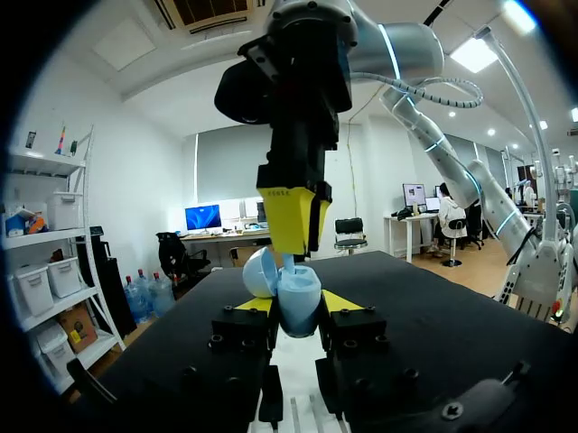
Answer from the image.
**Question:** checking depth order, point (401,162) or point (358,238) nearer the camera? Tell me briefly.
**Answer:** Point (358,238), by the look of it.

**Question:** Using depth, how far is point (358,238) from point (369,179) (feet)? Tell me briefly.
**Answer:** Around 4.1ft, point to point.

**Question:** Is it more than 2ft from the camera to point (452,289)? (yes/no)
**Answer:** no

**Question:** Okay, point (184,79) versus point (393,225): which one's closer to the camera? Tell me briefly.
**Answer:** Point (184,79), it seems.

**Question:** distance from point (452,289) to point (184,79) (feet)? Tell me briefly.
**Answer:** About 8.1ft, straight-line.

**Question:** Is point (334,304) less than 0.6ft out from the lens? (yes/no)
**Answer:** yes

